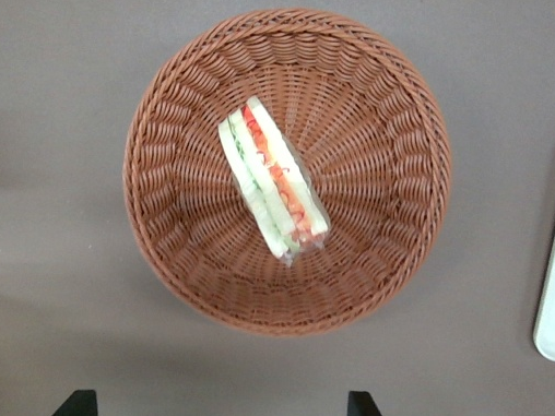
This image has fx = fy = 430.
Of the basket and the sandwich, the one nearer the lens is the sandwich.
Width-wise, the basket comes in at 0.289 m.
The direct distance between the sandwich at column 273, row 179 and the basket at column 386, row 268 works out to 0.155 m.
